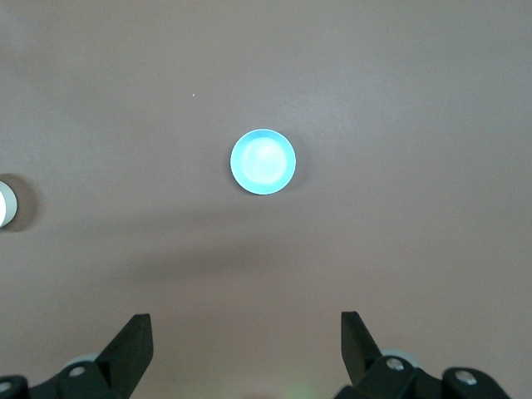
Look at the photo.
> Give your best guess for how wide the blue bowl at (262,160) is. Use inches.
Approximately 4.9 inches
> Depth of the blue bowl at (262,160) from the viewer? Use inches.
Approximately 24.5 inches
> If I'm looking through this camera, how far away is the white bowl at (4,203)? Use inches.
Approximately 23.7 inches
